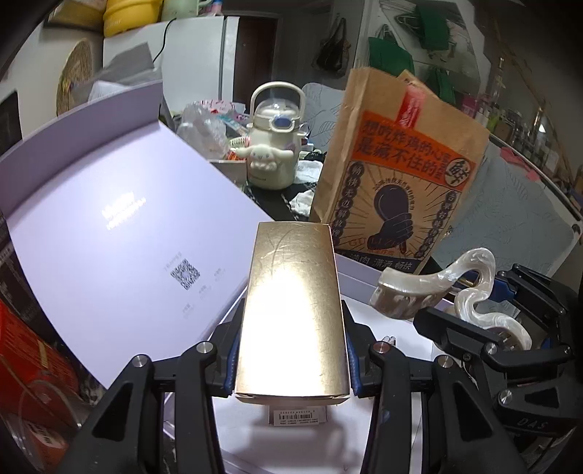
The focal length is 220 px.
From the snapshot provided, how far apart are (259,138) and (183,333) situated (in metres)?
0.307

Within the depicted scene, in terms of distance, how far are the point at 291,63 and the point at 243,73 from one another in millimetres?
884

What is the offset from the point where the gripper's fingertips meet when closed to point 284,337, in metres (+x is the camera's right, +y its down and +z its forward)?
(-0.002, 0.002, -0.045)

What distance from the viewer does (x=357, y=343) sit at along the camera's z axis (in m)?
0.081

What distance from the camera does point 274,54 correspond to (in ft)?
8.270

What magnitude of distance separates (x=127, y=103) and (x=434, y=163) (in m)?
0.317

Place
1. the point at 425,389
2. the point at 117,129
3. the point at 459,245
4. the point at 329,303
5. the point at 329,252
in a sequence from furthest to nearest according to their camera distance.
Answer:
the point at 459,245 > the point at 117,129 > the point at 329,252 > the point at 329,303 > the point at 425,389

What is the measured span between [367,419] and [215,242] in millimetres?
220

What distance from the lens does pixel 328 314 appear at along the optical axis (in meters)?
0.093

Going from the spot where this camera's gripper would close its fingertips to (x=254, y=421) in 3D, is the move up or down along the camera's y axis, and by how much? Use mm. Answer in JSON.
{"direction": "down", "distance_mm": 117}

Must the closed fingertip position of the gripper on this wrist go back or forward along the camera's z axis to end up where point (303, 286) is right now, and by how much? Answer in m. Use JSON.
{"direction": "back", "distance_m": 0.028}

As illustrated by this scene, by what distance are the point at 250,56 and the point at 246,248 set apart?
12.241 ft

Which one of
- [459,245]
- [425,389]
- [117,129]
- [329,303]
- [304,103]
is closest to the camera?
[425,389]

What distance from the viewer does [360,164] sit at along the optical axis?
0.179 metres

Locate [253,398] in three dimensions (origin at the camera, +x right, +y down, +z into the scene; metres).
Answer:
(-0.014, 0.057, 0.070)

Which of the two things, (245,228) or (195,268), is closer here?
(195,268)

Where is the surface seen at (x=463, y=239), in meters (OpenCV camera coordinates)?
(0.605, -0.028, 0.614)

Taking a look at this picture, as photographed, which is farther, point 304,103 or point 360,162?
point 304,103

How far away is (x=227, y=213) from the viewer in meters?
0.209

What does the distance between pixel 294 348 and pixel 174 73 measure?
0.876 metres

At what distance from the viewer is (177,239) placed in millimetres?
169

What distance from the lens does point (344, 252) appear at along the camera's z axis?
0.247 metres

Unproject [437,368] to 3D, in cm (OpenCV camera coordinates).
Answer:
(5.3, 4.4, 5.9)

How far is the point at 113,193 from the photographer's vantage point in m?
0.148

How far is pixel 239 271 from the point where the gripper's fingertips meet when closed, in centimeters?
7.5

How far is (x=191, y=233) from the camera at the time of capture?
179mm

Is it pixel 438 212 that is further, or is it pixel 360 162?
pixel 438 212
